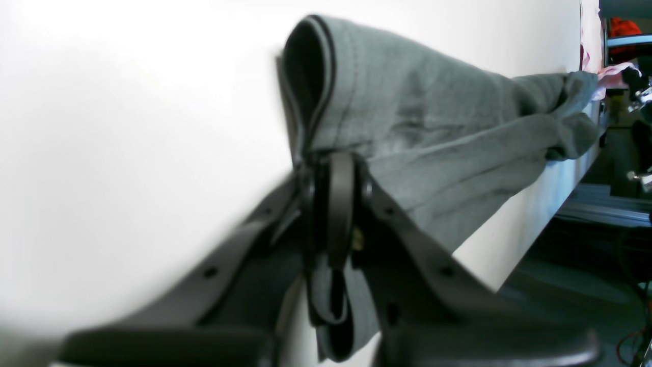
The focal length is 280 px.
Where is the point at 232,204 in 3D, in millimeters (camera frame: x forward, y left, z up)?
(112, 40, -7)

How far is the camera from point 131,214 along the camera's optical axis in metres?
0.09

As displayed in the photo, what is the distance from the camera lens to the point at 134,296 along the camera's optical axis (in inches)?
3.69

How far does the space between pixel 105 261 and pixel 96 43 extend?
0.220ft

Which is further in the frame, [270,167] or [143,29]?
[270,167]

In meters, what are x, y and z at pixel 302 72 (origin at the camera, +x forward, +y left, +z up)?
(0.111, 0.012, 0.046)

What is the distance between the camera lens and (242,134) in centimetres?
11.2

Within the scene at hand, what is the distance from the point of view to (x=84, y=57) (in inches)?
3.13

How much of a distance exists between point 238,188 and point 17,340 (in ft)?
0.25

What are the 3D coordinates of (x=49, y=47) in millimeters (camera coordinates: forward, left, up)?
(75, 78, 38)

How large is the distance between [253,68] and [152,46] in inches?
1.36

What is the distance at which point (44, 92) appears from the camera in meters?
0.07

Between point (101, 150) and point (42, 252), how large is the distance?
0.109 feet

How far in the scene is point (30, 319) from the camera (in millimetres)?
78

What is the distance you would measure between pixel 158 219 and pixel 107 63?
0.168 feet

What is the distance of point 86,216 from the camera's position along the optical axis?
84 mm

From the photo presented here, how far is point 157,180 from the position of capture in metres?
0.10

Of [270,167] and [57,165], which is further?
[270,167]

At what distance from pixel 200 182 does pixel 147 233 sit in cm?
2.4

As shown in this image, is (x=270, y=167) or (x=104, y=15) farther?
(x=270, y=167)

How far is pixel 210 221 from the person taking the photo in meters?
0.11
